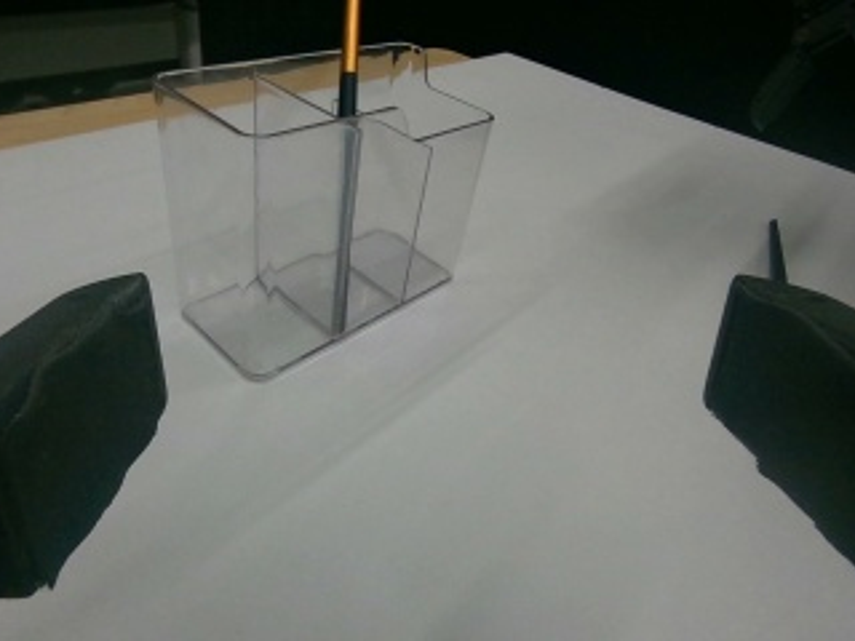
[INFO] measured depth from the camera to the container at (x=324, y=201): 20cm.
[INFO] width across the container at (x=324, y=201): 14cm.
